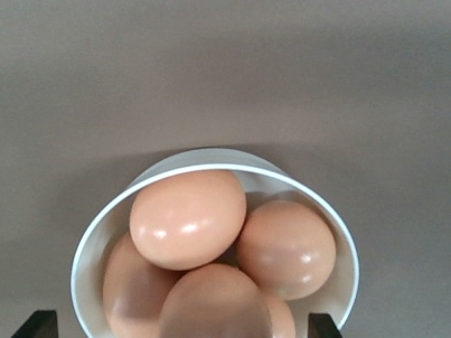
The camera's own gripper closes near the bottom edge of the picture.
The end effector points straight at the brown egg at pixel column 285, row 244 after shifting 0.039 m to the right and 0.026 m up.
Relative to the end effector, the bowl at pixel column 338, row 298 falls on the right.
The camera sees the bowl at a depth of 0.191 m.
The approach-axis offset between the TCP and the brown egg at pixel column 285, row 244 is 0.014 m.
